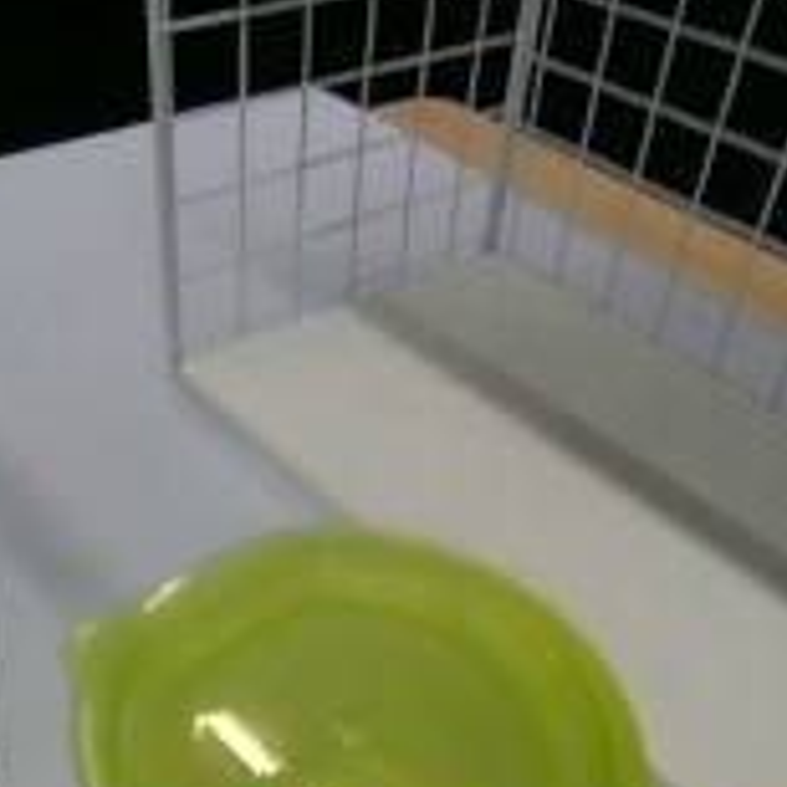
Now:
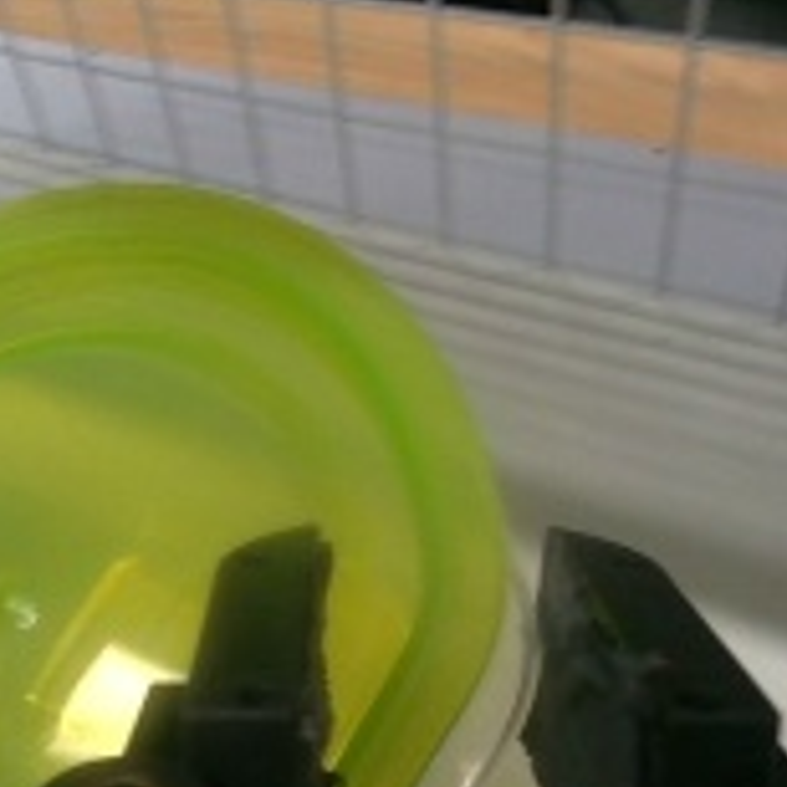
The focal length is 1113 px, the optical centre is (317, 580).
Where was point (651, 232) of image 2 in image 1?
out of view
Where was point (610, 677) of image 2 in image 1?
on the gripper
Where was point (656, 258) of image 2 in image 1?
out of view
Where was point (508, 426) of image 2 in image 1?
out of view
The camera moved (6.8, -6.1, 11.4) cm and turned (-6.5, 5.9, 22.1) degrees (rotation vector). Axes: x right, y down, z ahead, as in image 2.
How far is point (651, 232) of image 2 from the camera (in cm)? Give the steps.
Match in image 1: out of view, so can't triangulate
Depth ≈ 24.7 cm
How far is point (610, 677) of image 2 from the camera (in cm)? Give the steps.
Match in image 1: it moves with the camera, so can't triangulate
Depth ≈ 8.3 cm
